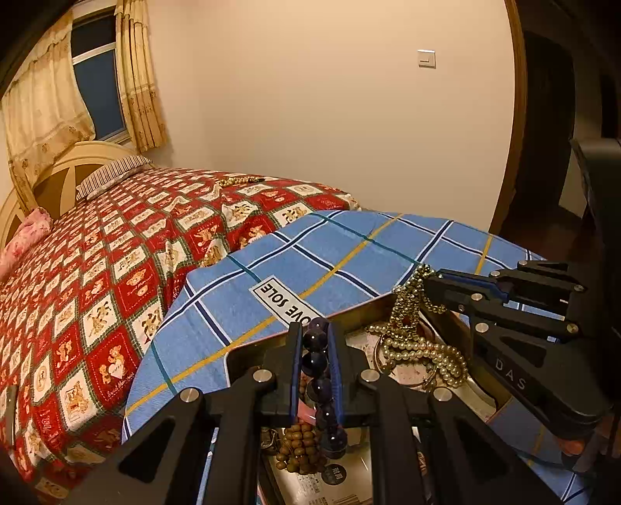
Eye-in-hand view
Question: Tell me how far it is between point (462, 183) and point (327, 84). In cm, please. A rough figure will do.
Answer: 91

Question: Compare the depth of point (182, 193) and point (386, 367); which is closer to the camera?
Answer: point (386, 367)

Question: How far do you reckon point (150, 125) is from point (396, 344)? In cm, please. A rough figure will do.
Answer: 223

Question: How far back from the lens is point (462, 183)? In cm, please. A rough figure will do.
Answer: 98

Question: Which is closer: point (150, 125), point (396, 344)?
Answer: point (396, 344)

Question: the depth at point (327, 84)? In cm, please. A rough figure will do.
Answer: 105

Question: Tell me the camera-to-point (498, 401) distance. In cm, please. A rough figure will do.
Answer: 15

